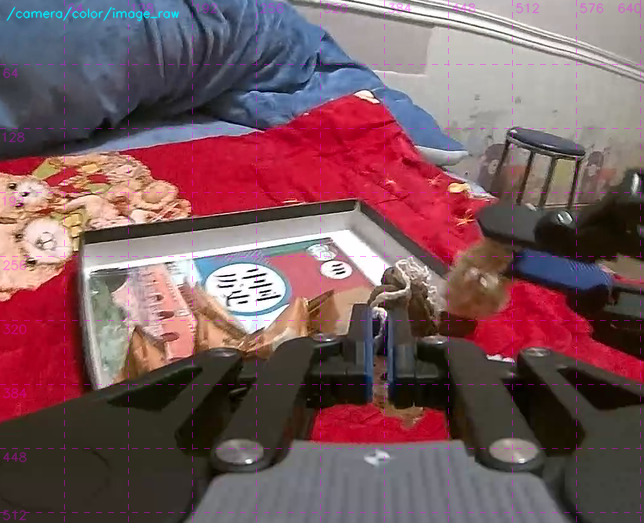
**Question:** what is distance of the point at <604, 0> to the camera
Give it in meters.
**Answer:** roughly 1.590 metres

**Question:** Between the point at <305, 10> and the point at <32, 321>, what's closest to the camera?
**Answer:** the point at <32, 321>

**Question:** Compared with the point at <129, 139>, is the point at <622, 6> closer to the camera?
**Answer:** nope

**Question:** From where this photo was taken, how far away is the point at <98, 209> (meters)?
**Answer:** roughly 0.526 metres

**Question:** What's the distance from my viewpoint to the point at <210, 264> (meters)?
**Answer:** roughly 0.455 metres

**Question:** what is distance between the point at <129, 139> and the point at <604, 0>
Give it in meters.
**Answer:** roughly 2.050 metres

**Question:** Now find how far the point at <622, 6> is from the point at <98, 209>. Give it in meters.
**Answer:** roughly 2.319 metres

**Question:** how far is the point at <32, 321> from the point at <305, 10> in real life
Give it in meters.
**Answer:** roughly 1.228 metres

